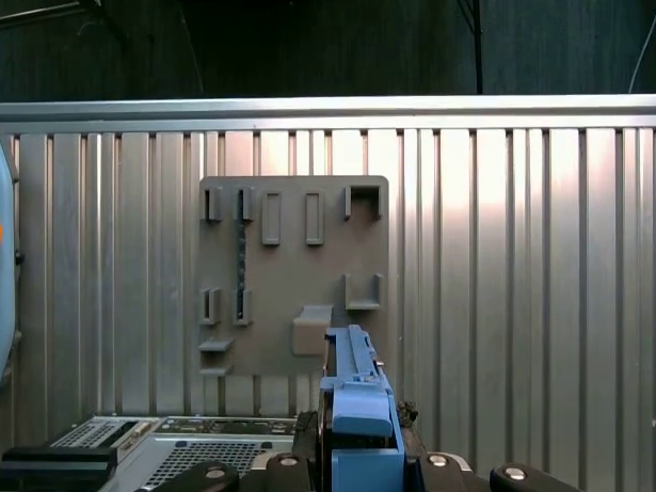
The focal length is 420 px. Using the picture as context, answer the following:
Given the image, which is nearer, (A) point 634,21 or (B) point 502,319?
(B) point 502,319

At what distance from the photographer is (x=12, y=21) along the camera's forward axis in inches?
44.34

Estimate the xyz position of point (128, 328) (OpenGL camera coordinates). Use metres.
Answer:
(-0.224, -0.092, -0.469)

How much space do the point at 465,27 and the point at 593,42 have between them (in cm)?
37.7

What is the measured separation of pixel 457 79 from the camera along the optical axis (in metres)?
1.24

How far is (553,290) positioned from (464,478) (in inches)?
16.04

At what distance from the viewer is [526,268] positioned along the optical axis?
455mm

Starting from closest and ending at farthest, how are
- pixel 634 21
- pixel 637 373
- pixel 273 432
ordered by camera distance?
pixel 273 432 < pixel 637 373 < pixel 634 21

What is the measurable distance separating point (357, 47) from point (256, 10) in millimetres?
332

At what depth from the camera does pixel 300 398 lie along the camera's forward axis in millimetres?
461

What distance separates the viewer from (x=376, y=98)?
18.29 inches

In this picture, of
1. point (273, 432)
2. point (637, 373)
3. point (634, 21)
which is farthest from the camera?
point (634, 21)

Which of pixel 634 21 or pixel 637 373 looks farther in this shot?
pixel 634 21

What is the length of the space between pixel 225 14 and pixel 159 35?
21.5 cm

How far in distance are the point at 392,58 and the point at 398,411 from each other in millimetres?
1273

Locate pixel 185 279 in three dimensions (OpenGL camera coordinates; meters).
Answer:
(-0.159, -0.037, -0.468)

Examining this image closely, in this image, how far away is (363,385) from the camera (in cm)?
14.6

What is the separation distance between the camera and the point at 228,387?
1.519 ft

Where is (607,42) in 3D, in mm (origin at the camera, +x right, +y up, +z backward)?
(820, 598, -1236)

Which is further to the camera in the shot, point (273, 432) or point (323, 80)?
point (323, 80)

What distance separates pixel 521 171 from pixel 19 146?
0.56 metres

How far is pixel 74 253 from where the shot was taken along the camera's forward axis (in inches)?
18.62

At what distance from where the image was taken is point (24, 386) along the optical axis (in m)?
0.47
